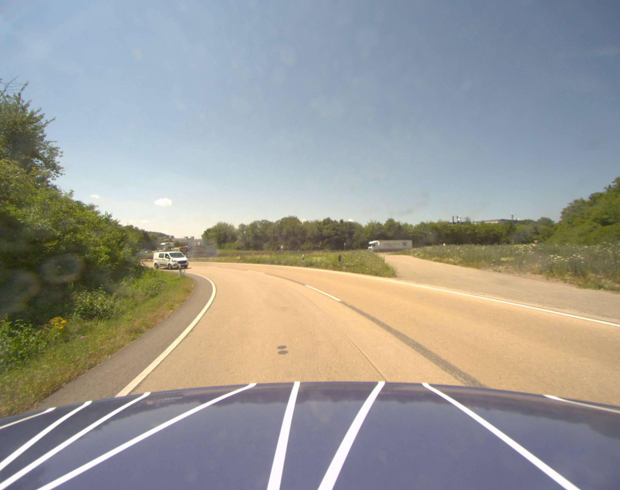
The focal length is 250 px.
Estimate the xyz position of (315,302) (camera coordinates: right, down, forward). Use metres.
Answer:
(0.16, 1.92, 8.28)

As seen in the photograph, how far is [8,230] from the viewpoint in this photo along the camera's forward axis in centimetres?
709

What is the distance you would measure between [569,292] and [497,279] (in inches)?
139

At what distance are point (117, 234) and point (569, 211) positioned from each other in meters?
84.0

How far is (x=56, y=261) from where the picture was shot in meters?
7.86

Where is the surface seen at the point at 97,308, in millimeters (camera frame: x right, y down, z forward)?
(-6542, 1940, 7222)

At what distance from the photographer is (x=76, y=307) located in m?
6.21

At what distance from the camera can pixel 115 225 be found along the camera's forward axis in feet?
48.6

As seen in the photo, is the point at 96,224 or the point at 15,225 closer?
the point at 15,225

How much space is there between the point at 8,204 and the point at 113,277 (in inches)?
184

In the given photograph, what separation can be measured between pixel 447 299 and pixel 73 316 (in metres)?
10.9

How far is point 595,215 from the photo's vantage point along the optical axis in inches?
1647

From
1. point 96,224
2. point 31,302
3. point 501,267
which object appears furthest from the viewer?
point 501,267

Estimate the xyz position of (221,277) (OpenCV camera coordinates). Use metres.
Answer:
(-6.60, 2.40, 17.95)

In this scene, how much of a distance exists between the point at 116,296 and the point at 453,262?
2170cm

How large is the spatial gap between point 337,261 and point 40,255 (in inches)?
618

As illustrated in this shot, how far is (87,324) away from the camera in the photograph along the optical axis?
20.6 ft

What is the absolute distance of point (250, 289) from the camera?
11821 millimetres

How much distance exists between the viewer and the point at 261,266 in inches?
1006

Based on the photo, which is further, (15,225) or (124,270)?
(124,270)

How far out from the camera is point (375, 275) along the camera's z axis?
13609mm

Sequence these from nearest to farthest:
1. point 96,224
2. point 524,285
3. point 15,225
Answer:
point 15,225, point 524,285, point 96,224

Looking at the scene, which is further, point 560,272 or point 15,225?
point 560,272
